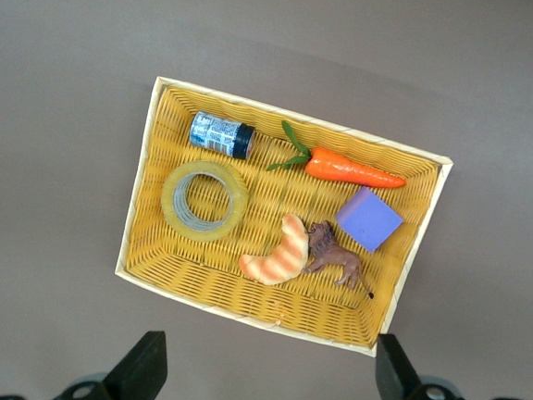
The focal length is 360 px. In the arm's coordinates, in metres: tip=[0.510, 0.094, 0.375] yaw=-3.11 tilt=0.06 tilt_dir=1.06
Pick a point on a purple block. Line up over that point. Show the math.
Purple block: pixel (366, 218)
Where the gripper would land: (297, 208)
Offset right in the image: about 0.094 m
Offset up in the image: about -0.004 m
Image right, in the arm's axes = (cos(yaw), sin(yaw)) = (cos(-3.11), sin(-3.11)) = (-1.000, -0.032)
Image up, in the arm's axes = (-sin(yaw), cos(yaw)) = (0.032, -1.000)
Move = offset right * image right + offset up * image up = 0.094 * (-1.000, -0.032) + (-0.004) * (0.032, -1.000) = (-0.094, 0.001) m
New position = tip + move = (0.510, 0.094) + (-0.094, 0.001) = (0.416, 0.095) m
Length of the move = sqrt((-0.094)^2 + 0.001^2) = 0.094 m
Lined up to begin with (within 0.02 m)? 0.094 >= 0.02, so no
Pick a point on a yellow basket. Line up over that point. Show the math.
Yellow basket: pixel (200, 275)
Where the gripper would land: (297, 208)
Offset right in the image: about -0.146 m
Offset up in the image: about -0.098 m
Image right, in the arm's axes = (cos(yaw), sin(yaw)) = (cos(-3.11), sin(-3.11)) = (-1.000, -0.032)
Image up, in the arm's axes = (-sin(yaw), cos(yaw)) = (0.032, -1.000)
Move = offset right * image right + offset up * image up = -0.146 * (-1.000, -0.032) + (-0.098) * (0.032, -1.000) = (0.143, 0.103) m
New position = tip + move = (0.510, 0.094) + (0.143, 0.103) = (0.653, 0.197) m
Length of the move = sqrt(0.143^2 + 0.103^2) = 0.176 m
Lined up to begin with (within 0.02 m)? 0.176 >= 0.02, so no
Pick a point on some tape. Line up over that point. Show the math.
Tape: pixel (202, 231)
Where the gripper would land: (297, 208)
Offset right in the image: about -0.130 m
Offset up in the image: about -0.023 m
Image right, in the arm's axes = (cos(yaw), sin(yaw)) = (cos(-3.11), sin(-3.11)) = (-1.000, -0.032)
Image up, in the arm's axes = (-sin(yaw), cos(yaw)) = (0.032, -1.000)
Move = offset right * image right + offset up * image up = -0.130 * (-1.000, -0.032) + (-0.023) * (0.032, -1.000) = (0.129, 0.027) m
New position = tip + move = (0.510, 0.094) + (0.129, 0.027) = (0.639, 0.121) m
Length of the move = sqrt(0.129^2 + 0.027^2) = 0.132 m
Lined up to begin with (within 0.02 m)? 0.132 >= 0.02, so no
